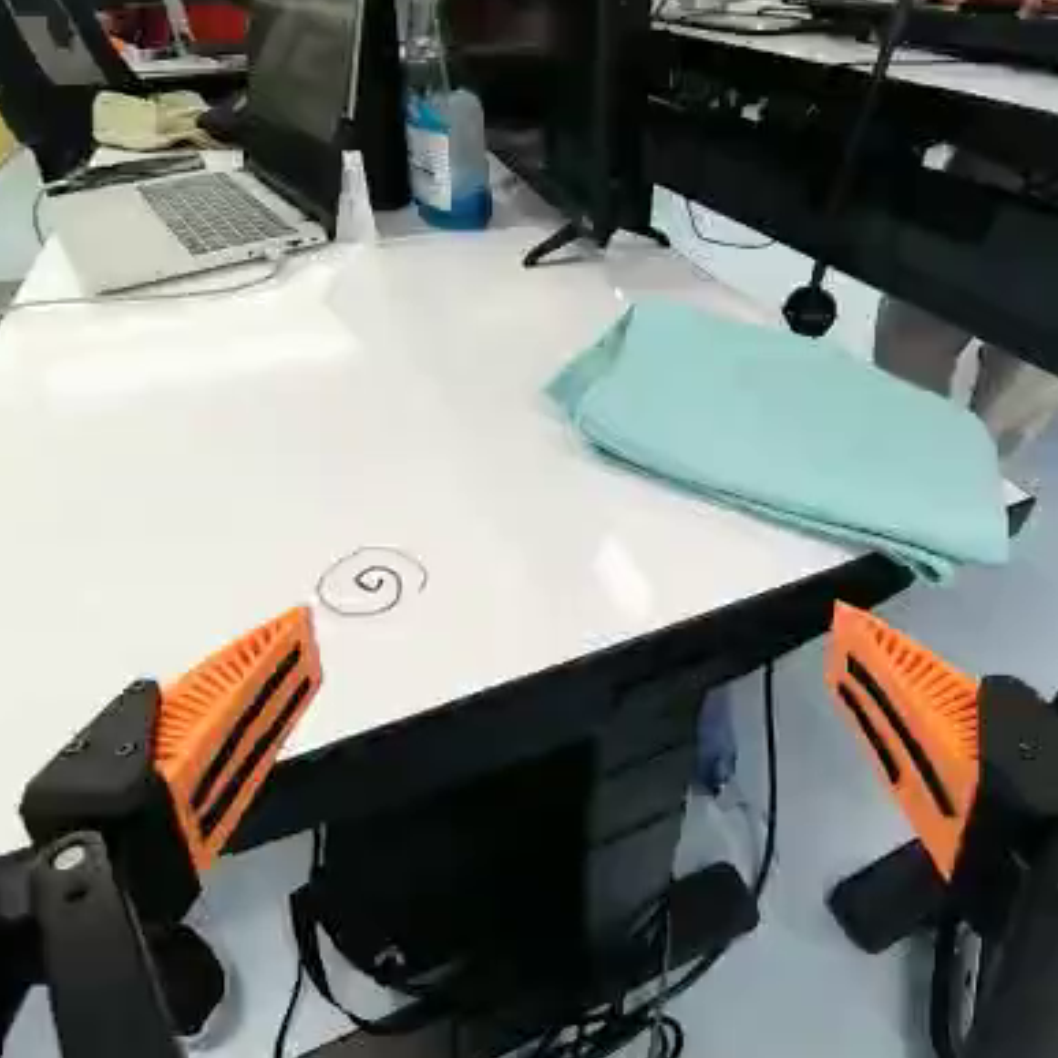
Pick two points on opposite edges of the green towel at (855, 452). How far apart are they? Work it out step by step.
True size ≈ 27.8 cm
Edge pixels: (584, 352), (1004, 507)
Size in the image = √((1004 − 584)² + (507 − 352)²) = 448 px
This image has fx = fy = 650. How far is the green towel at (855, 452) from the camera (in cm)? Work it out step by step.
Distance = focal length × true size / size in the image = 650 × 27.8 / 448 = 40.3 cm
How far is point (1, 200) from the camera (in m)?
3.27
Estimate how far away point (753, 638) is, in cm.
33.2
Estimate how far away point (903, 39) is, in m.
0.59
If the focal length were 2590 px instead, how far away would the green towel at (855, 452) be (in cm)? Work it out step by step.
Distance = focal length × true size / size in the image = 2590 × 27.8 / 448 = 160.7 cm
